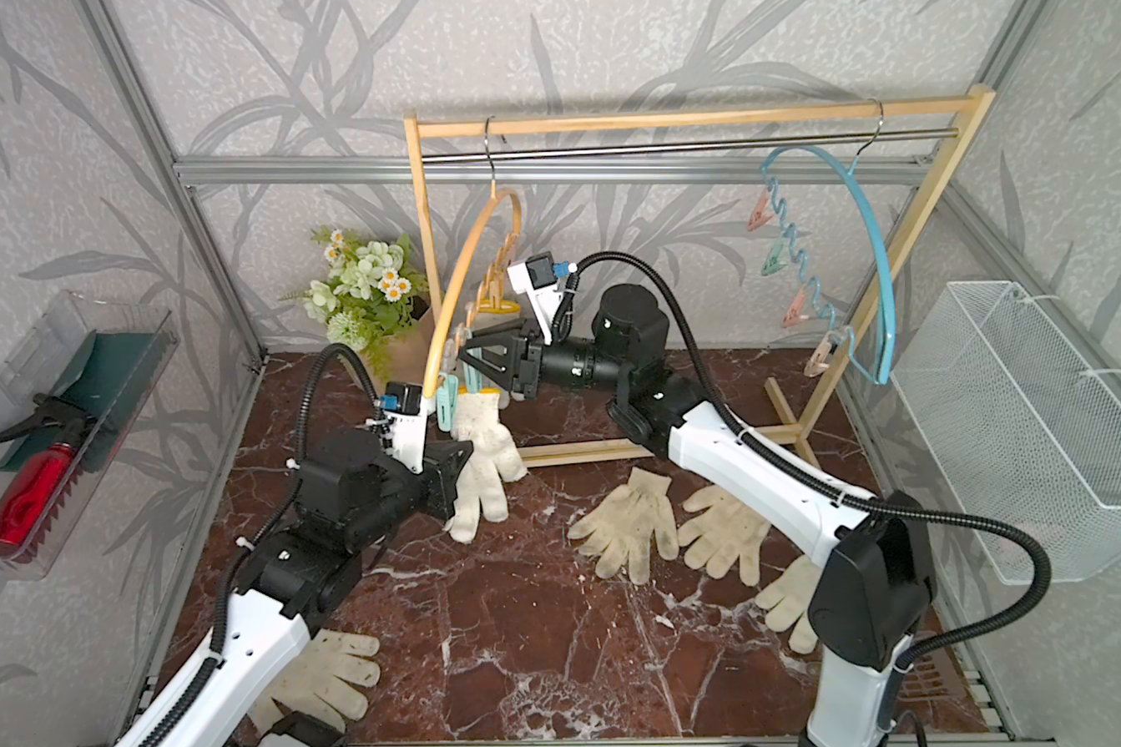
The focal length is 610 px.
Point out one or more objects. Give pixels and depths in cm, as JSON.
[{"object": "white glove", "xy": [619, 530], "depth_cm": 97.1}, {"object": "green dustpan", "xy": [106, 370], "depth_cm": 76.6}]
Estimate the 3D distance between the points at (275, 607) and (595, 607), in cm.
52.5
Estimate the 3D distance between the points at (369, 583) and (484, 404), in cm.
38.1
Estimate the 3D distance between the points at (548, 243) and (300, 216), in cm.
42.9
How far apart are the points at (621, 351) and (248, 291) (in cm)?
83.0
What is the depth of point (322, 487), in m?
0.520
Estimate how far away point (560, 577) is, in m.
0.927
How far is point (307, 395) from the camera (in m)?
0.520
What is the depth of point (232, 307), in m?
1.139
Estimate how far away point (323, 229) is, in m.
0.968
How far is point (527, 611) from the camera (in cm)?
89.5
